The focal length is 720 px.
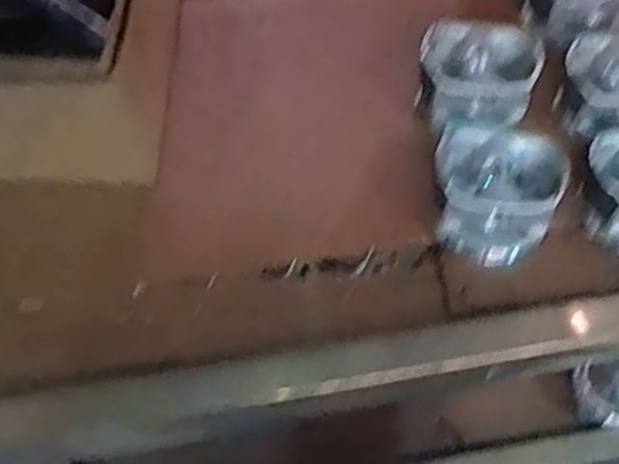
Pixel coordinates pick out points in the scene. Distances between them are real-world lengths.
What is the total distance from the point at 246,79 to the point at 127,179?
103mm

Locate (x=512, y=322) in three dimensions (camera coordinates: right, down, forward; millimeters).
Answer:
(109, 48, 372)

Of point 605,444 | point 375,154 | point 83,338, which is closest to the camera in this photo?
point 83,338

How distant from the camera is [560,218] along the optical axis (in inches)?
17.47

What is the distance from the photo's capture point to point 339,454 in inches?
27.44

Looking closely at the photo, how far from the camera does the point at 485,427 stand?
0.662 meters

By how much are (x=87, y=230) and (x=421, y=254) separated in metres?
0.200

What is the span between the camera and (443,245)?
0.443 metres

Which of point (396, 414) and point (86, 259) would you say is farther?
point (396, 414)

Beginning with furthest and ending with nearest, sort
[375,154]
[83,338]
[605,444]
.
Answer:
[605,444] > [375,154] > [83,338]

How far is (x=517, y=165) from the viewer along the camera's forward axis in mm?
424

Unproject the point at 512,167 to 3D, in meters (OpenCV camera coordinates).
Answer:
(0.122, -0.039, 0.424)

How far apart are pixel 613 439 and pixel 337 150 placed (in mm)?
403

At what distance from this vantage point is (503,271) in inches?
17.03

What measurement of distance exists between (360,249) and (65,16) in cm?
22.3

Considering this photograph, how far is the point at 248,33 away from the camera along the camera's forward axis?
0.523 metres

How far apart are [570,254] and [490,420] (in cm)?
28.3

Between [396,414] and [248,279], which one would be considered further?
[396,414]

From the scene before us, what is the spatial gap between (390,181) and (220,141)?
4.30 inches

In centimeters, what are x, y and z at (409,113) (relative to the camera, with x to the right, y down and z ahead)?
(6.9, -7.9, 48.7)

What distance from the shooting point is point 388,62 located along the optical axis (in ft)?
1.679

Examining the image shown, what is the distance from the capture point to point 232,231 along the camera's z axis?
44.6cm

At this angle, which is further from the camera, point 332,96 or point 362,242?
point 332,96
